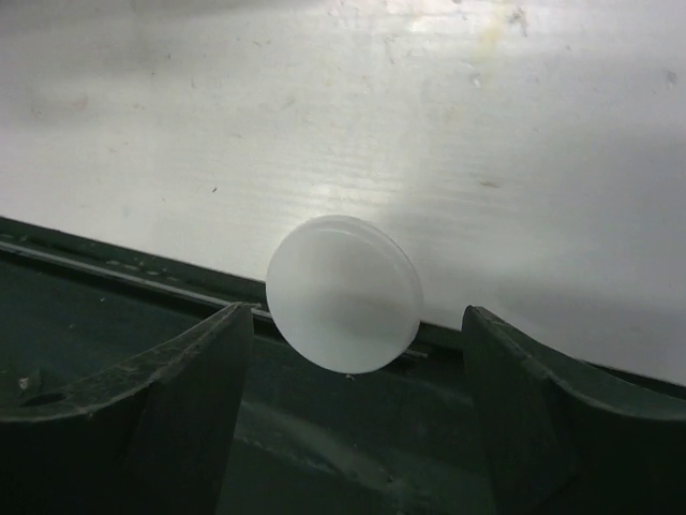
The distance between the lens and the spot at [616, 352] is 15 cm.
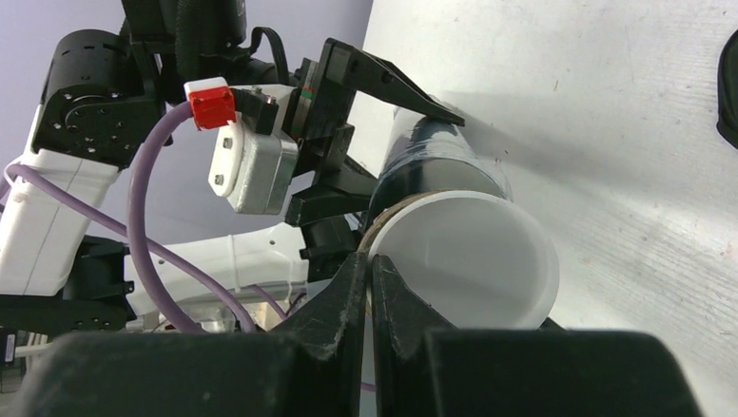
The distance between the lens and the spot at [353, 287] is 11 cm.
